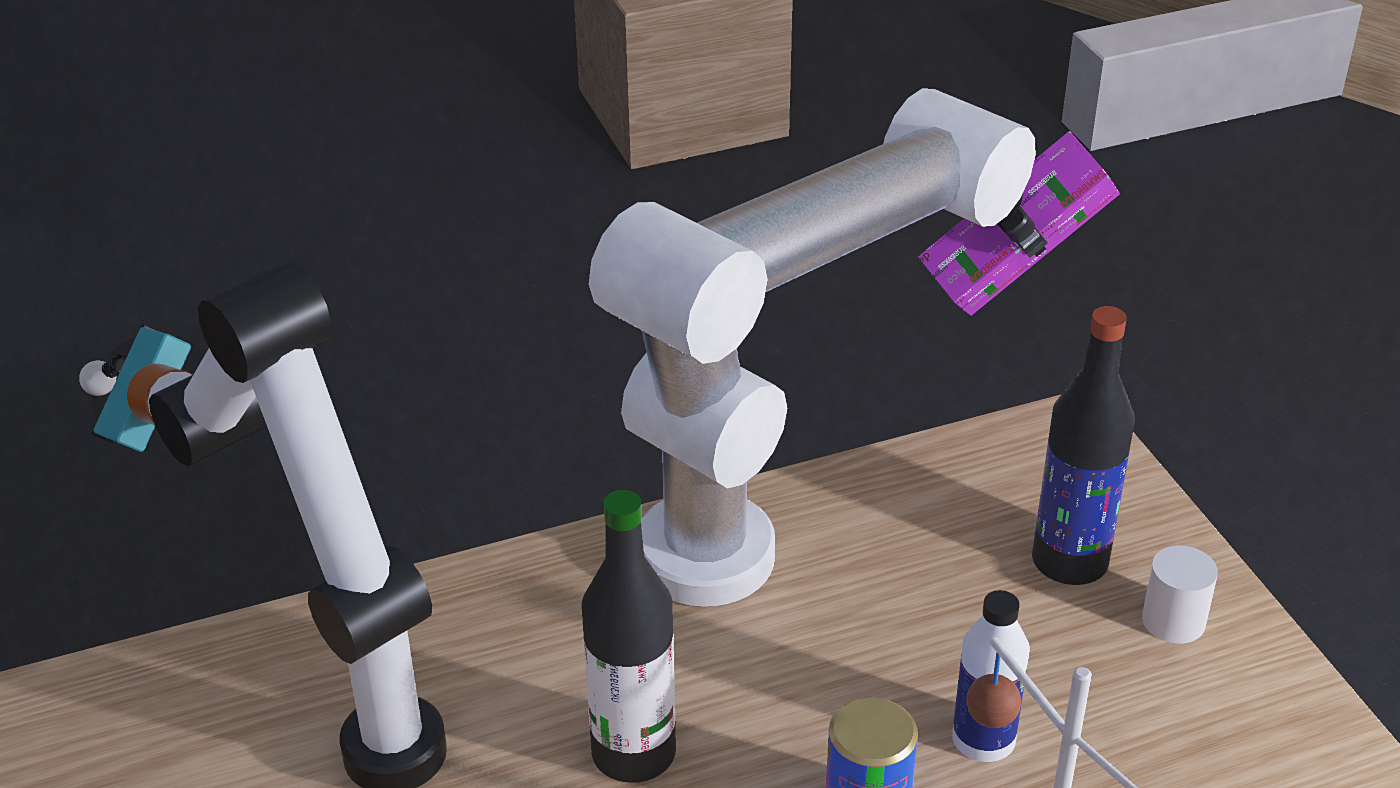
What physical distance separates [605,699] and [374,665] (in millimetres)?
196

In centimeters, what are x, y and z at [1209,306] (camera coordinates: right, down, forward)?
(91.4, -15.7, 342.0)

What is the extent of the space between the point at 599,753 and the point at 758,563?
0.27m

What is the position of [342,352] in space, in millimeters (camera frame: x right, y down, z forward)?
(-626, -73, 3337)

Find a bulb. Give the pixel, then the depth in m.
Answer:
(100, 376), 1.865 m

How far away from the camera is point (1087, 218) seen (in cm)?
213.0

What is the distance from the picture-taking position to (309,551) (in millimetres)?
2953

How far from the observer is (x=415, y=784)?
1671 millimetres

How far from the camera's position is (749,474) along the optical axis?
5.817 ft

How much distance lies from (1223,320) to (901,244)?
60.2 cm

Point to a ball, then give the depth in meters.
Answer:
(993,701), 1.494 meters

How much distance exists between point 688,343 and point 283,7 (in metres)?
2.99

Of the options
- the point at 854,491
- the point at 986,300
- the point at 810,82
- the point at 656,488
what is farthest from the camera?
the point at 810,82

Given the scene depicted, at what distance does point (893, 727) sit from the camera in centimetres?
158.5

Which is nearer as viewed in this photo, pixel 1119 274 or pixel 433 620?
pixel 433 620

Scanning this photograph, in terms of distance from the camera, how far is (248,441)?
3.16m

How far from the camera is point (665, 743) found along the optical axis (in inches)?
65.73

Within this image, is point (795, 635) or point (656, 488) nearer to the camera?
point (795, 635)

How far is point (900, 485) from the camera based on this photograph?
6.491 feet
